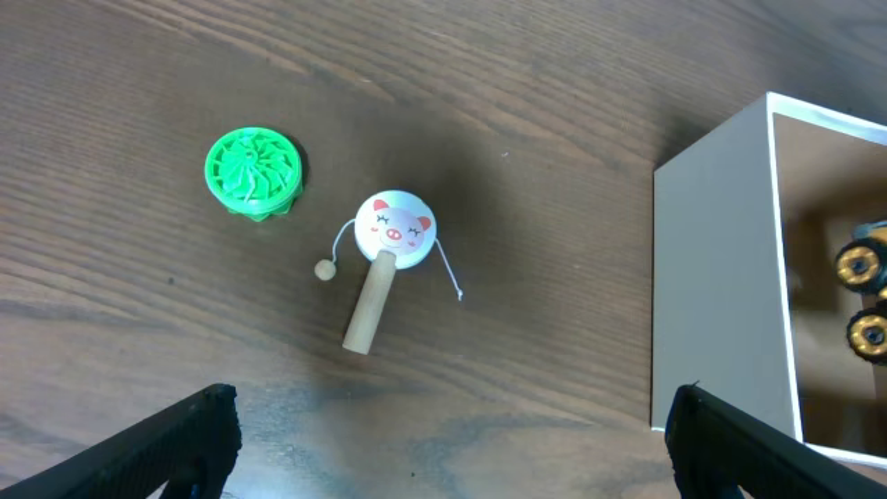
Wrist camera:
**Question:** If the camera were pointing due south, would the pig-faced rattle drum be west or east of the green round toy?
**Answer:** West.

**Question:** A curtain drawn across the picture starting from the right side would cover which first, the green round toy or the pig-faced rattle drum?
**Answer:** The pig-faced rattle drum.

